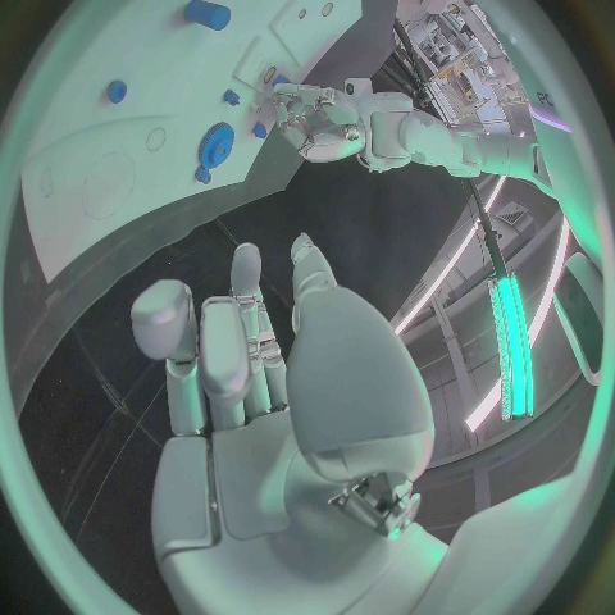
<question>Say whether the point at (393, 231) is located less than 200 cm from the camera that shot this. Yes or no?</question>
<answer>yes</answer>
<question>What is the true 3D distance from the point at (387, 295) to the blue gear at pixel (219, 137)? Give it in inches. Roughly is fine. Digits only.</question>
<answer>51</answer>
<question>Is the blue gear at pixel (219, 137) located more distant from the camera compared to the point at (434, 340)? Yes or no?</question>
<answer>no</answer>
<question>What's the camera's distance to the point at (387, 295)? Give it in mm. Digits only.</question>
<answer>1232</answer>
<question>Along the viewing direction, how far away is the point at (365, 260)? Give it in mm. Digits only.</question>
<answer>1112</answer>
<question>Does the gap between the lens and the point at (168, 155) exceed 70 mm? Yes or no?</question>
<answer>yes</answer>
